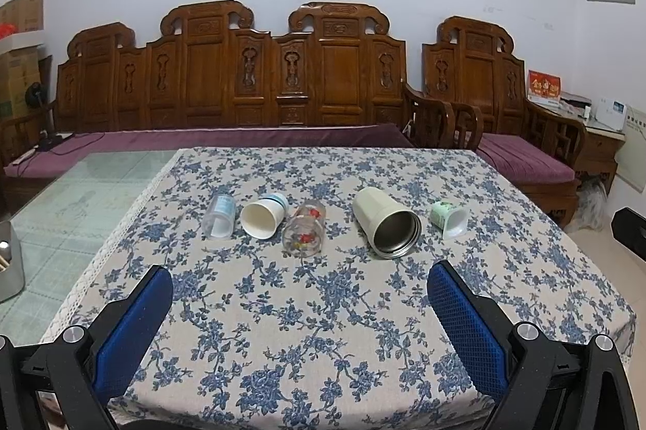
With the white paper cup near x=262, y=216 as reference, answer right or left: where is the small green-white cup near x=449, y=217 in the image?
right
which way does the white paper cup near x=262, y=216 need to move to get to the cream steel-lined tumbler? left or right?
right
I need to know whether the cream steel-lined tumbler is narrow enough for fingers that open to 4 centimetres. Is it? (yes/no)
No
